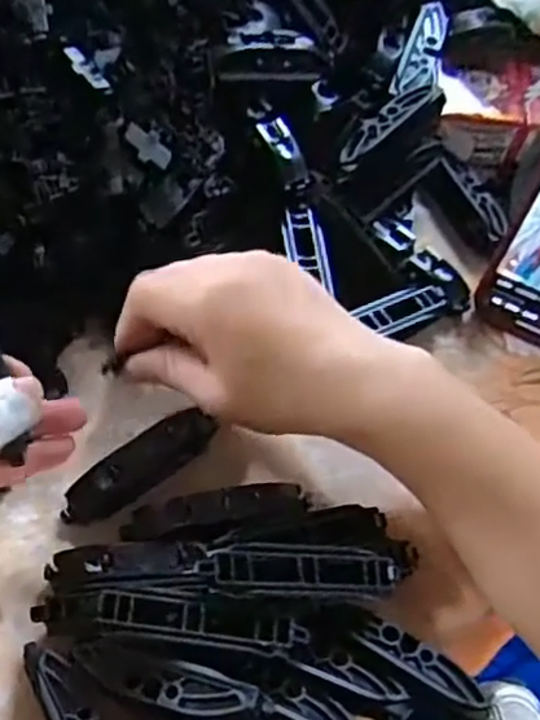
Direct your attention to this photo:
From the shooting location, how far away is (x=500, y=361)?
0.425 m

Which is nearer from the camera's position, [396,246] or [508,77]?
[396,246]

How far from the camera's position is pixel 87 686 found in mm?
285

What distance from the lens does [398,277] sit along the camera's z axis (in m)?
0.432

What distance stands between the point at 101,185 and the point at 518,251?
205 millimetres

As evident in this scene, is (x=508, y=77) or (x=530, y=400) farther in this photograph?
(x=508, y=77)

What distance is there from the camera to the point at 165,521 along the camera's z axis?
331 mm

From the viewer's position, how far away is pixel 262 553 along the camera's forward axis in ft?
0.975

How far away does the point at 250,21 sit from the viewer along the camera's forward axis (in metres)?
0.431

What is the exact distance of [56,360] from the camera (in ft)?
1.266

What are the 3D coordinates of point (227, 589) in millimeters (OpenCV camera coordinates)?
(-16, 84, 286)

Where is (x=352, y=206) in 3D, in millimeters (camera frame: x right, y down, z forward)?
(41, -77, 432)

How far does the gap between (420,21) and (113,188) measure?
8.84 inches

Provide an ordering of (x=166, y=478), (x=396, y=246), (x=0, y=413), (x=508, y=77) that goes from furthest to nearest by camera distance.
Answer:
(x=508, y=77) → (x=396, y=246) → (x=166, y=478) → (x=0, y=413)

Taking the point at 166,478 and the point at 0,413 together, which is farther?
the point at 166,478

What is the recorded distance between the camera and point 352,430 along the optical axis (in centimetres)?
31.8

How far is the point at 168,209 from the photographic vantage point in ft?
1.287

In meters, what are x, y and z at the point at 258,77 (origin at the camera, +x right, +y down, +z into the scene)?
(-0.007, -0.140, 0.426)

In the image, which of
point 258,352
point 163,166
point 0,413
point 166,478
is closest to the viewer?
point 0,413

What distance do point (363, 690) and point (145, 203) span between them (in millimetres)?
236

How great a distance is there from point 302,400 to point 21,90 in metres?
0.189

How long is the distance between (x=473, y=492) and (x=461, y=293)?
143 mm

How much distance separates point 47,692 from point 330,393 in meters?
0.157
